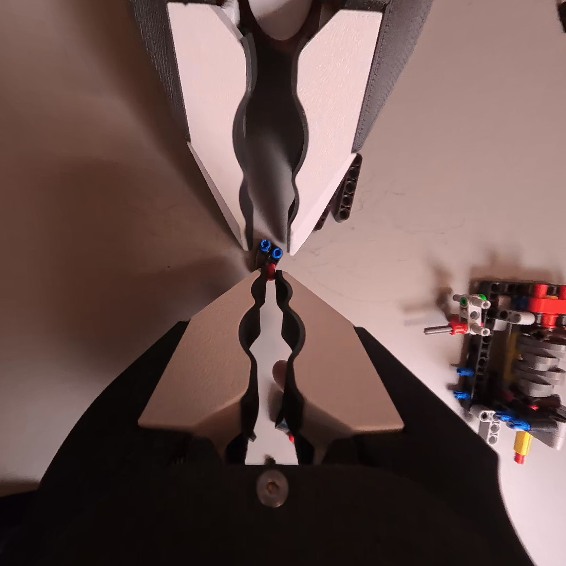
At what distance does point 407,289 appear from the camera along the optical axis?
18.0cm

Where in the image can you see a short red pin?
(270, 274)

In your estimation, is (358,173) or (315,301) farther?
(358,173)

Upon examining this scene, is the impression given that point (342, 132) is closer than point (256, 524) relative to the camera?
No

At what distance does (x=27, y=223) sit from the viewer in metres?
0.157

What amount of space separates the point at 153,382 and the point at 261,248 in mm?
106

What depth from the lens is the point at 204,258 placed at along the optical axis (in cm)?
16.8

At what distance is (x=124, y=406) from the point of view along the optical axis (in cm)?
6.5

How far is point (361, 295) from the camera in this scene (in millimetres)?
178

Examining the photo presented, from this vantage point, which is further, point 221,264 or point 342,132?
point 221,264

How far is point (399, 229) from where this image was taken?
7.00 inches

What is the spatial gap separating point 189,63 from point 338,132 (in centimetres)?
5.9

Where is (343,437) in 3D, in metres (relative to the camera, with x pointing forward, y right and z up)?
(0.062, 0.014, -0.036)

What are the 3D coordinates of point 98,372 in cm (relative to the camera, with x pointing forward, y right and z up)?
(16.5, -11.6, -5.7)

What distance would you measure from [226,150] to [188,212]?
0.196 feet

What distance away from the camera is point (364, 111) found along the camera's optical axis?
106 mm

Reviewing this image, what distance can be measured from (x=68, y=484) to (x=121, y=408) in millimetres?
17

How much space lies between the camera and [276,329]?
0.174 m
